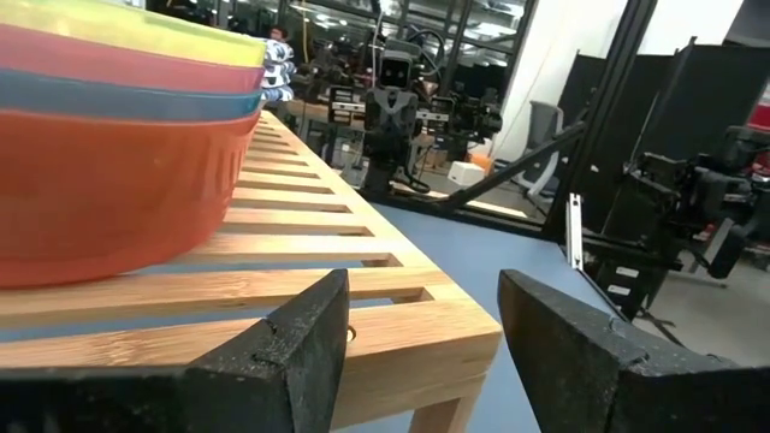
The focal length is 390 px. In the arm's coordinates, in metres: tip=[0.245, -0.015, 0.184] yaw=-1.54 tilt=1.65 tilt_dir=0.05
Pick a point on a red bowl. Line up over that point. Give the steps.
Red bowl: at (116, 187)
Going straight down, the gripper lands at: (400, 366)
Gap right in the image ~ -0.083 m
Gap up in the image ~ -0.005 m, ignoring height (the point only appears above the landing spot because of the viewpoint)
Image right, in the arm's axes = (cos(yaw), sin(yaw)) = (cos(-1.54), sin(-1.54)) = (0.031, -1.000)
Image up, in the arm's axes = (-sin(yaw), cos(yaw)) = (1.000, 0.031)
Move = gap right * image right + gap up * image up = -0.083 * (0.031, -1.000) + (-0.005) * (1.000, 0.031) = (-0.008, 0.083) m
New position = tip + move = (0.245, -0.015) + (-0.008, 0.083) = (0.237, 0.068) m
Distance to move = sqrt((-0.008)**2 + 0.083**2) = 0.083 m
Lined up before moving (within 0.02 m)? 0.083 >= 0.02, so no
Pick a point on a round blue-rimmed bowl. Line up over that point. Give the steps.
Round blue-rimmed bowl: at (225, 106)
Going straight down, the gripper lands at: (400, 366)
Gap right in the image ~ -0.066 m
Gap up in the image ~ 0.012 m
Image right, in the arm's axes = (cos(yaw), sin(yaw)) = (cos(-1.54), sin(-1.54)) = (0.031, -1.000)
Image up, in the arm's axes = (-sin(yaw), cos(yaw)) = (1.000, 0.031)
Move = gap right * image right + gap up * image up = -0.066 * (0.031, -1.000) + 0.012 * (1.000, 0.031) = (0.010, 0.066) m
New position = tip + move = (0.245, -0.015) + (0.010, 0.066) = (0.255, 0.051) m
Distance to move = sqrt(0.010**2 + 0.066**2) = 0.067 m
Lined up before moving (within 0.02 m)? 0.067 >= 0.02, so no
